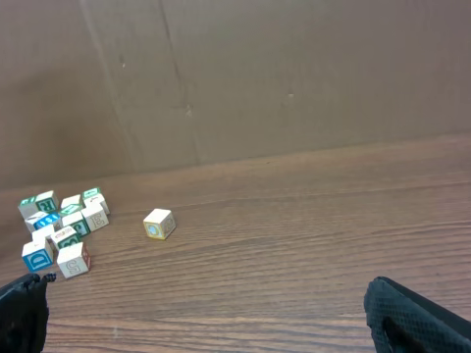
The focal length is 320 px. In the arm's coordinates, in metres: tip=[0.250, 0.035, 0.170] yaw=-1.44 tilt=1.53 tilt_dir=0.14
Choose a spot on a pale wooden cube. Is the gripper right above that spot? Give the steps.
Pale wooden cube: at (159, 222)
Going straight down, the gripper lands: below the image
Gap right in the image ~ -0.109 m
Gap up in the image ~ 0.290 m
Image right, in the arm's axes = (cos(yaw), sin(yaw)) = (cos(-1.44), sin(-1.44)) = (0.130, -0.991)
Image up, in the arm's axes = (-sin(yaw), cos(yaw)) = (0.991, 0.130)
Move = gap right * image right + gap up * image up = -0.109 * (0.130, -0.991) + 0.290 * (0.991, 0.130) = (0.273, 0.146) m
Target = tip + move = (0.250, 0.035) + (0.273, 0.146) = (0.523, 0.181) m
Distance to move = sqrt(0.273**2 + 0.146**2) = 0.310 m
Lined up (within 0.02 m)? 0.310 >= 0.02, so no
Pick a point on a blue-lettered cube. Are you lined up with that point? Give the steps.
Blue-lettered cube: at (36, 255)
Going straight down, the gripper lands: below the image
Gap right in the image ~ -0.281 m
Gap up in the image ~ 0.265 m
Image right, in the arm's axes = (cos(yaw), sin(yaw)) = (cos(-1.44), sin(-1.44)) = (0.130, -0.991)
Image up, in the arm's axes = (-sin(yaw), cos(yaw)) = (0.991, 0.130)
Move = gap right * image right + gap up * image up = -0.281 * (0.130, -0.991) + 0.265 * (0.991, 0.130) = (0.226, 0.313) m
Target = tip + move = (0.250, 0.035) + (0.226, 0.313) = (0.476, 0.348) m
Distance to move = sqrt(0.226**2 + 0.313**2) = 0.386 m
Lined up (within 0.02 m)? 0.386 >= 0.02, so no
